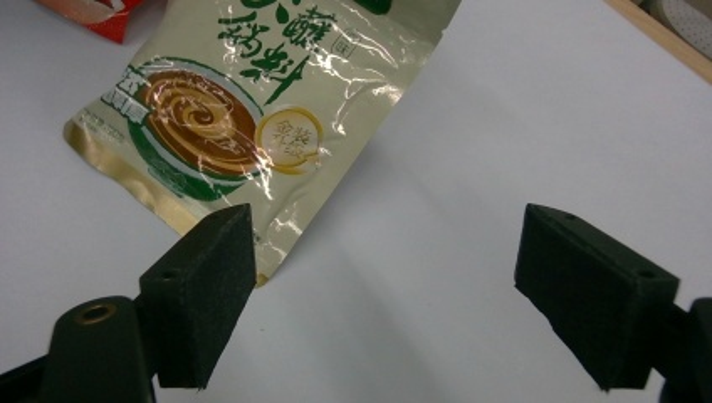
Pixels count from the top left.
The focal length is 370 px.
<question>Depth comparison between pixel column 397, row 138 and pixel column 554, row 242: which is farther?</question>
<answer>Pixel column 397, row 138.</answer>
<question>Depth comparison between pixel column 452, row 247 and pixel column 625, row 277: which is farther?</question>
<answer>Pixel column 452, row 247.</answer>
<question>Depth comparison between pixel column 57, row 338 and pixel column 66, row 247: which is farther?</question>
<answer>Pixel column 66, row 247.</answer>
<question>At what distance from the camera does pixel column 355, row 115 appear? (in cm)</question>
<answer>16.9 cm.</answer>
